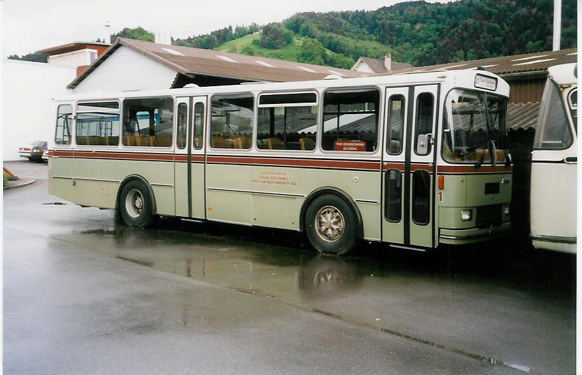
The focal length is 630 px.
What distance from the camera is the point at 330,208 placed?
32.3ft

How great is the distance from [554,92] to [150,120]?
763 centimetres

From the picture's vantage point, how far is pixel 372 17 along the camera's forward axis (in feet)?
35.7

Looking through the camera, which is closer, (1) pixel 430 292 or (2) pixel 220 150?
(1) pixel 430 292

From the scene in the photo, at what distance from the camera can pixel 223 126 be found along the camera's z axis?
11.2m

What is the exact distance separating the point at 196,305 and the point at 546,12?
5994 millimetres

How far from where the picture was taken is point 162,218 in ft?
46.6

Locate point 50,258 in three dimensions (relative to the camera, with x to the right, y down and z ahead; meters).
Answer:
(-3.53, 1.04, 9.19)

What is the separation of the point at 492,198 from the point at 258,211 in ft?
12.7

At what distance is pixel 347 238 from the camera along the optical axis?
31.4 ft

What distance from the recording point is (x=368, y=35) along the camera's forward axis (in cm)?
1296

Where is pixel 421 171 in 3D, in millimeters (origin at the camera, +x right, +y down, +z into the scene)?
(1833, -227, 8773)

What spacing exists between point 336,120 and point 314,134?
0.46 meters

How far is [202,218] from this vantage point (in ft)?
37.9

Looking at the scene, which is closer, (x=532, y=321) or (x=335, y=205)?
(x=532, y=321)

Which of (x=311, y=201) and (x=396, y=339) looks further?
(x=311, y=201)

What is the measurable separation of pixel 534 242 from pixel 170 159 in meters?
6.89

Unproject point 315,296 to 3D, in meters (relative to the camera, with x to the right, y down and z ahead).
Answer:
(0.28, 1.27, 7.27)

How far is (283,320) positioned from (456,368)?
1.88 metres

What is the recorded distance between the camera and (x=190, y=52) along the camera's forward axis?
2970cm

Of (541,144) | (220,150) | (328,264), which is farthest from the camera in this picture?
(220,150)

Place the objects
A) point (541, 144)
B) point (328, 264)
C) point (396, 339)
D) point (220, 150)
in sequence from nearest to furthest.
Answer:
point (396, 339) < point (541, 144) < point (328, 264) < point (220, 150)

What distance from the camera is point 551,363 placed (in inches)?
204
